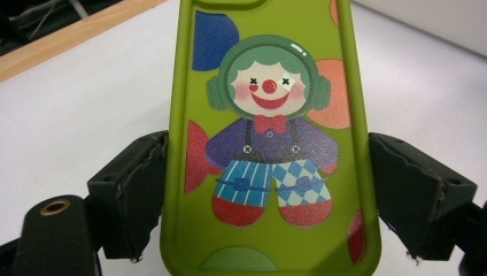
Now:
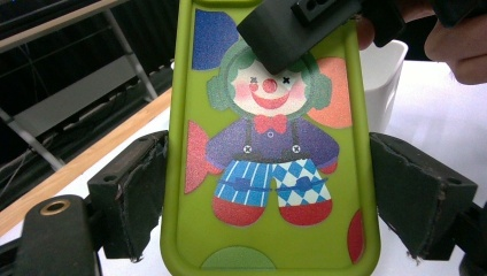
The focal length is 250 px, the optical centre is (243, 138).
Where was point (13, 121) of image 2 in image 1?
out of view
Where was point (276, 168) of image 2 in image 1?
moved
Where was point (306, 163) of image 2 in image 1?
moved
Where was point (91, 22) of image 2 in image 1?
out of view
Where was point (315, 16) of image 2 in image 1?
out of view
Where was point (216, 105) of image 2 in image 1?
moved
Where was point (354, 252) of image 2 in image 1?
moved
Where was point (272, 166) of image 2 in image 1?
moved
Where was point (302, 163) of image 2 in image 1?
moved
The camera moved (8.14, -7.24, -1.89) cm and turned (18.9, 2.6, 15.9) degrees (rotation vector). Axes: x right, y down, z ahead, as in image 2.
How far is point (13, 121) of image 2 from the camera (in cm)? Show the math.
Match in image 1: out of view, so can't triangulate
Depth: about 128.4 cm
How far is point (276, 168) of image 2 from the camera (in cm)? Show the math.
Match in image 1: it moved, so can't triangulate
Depth: about 8.4 cm
